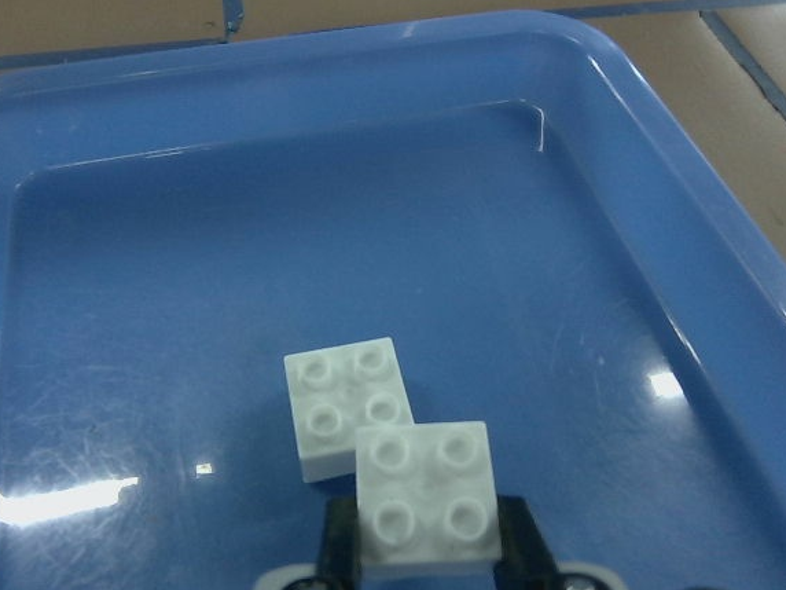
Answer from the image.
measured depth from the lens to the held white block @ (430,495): 6in.
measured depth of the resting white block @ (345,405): 7in.
